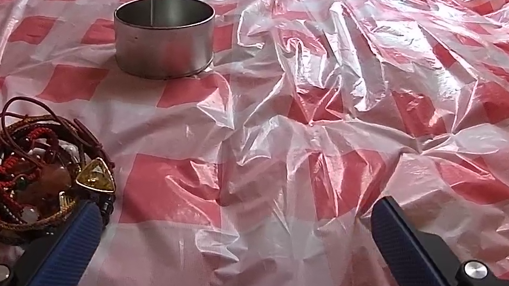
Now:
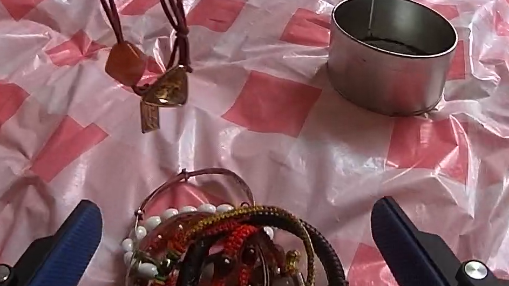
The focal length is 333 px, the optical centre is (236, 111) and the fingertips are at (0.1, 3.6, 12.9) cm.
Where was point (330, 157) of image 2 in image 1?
[113, 107]
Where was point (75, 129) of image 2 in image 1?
out of view
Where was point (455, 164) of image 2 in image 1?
[215, 98]
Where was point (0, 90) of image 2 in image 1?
out of view
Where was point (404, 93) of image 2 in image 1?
[172, 59]
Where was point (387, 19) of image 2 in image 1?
[164, 15]
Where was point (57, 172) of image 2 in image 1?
out of view
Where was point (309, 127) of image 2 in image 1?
[98, 92]
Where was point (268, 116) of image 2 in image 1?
[68, 91]
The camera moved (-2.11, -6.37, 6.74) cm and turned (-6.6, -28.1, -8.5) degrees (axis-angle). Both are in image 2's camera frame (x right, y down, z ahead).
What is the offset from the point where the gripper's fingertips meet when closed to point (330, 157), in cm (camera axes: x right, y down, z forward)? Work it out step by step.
In image 1: (113, 107)
Lens distortion: small
Corrected for the turn = (113, 107) rotated by (6.6, 28.1, 8.5) degrees = (286, 64)
Parallax in y = 64 − 157 = -93 px
Pixels from centre = 64 − 111 = -47 px
Depth = (focal length × move down − pixels from centre × move ahead) ÷ parallax = (333 × (-6.37) − (-47) × 6.74) ÷ (-93) = (-2121.21 − (-316.78)) ÷ (-93) = -1804.43 ÷ (-93) = 19.4 cm
Right of the camera ≈ 5.7 cm
Down from the camera ≈ 2.8 cm
Offset = (right, down, depth) − fingertips = (5.7, 2.8, 19.4) − (0.1, 3.6, 12.9) = (5.6, -0.8, 6.5) cm
Between the fingers? no
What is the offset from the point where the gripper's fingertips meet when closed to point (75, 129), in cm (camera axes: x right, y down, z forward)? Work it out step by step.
In image 1: out of view, so can't triangulate
Depth by eye ≈ 21.3 cm
Right of the camera ≈ -11.2 cm
Down from the camera ≈ 1.3 cm
Offset = (right, down, depth) − fingertips = (-11.2, 1.3, 21.3) − (0.1, 3.6, 12.9) = (-11.3, -2.3, 8.4) cm
Between the fingers? no
